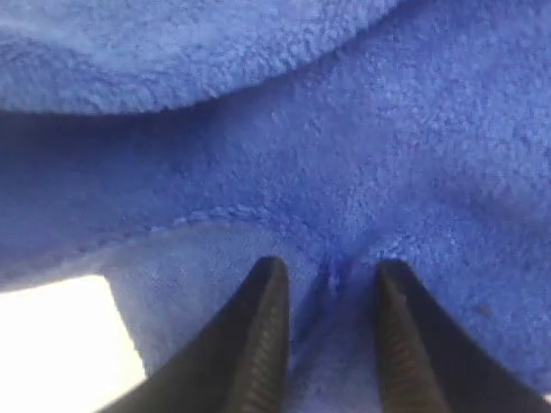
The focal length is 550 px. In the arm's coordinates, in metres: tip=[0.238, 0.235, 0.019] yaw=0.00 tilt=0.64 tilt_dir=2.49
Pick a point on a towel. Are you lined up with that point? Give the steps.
Towel: pixel (422, 78)
Going straight down, the gripper lands at: (328, 302)
Gap right in the image ~ 0.020 m
Gap up in the image ~ 0.048 m
Image right, in the arm's axes = (cos(yaw), sin(yaw)) = (cos(0.00), sin(0.00)) = (1.000, 0.000)
Image up, in the arm's axes = (-sin(yaw), cos(yaw)) = (0.000, 1.000)
Move = gap right * image right + gap up * image up = 0.020 * (1.000, 0.000) + 0.048 * (0.000, 1.000) = (0.020, 0.048) m
Target = tip + move = (0.238, 0.235) + (0.020, 0.048) = (0.258, 0.283) m
Length of the move = sqrt(0.020**2 + 0.048**2) = 0.052 m
Lined up (within 0.02 m)? 0.052 >= 0.02, so no
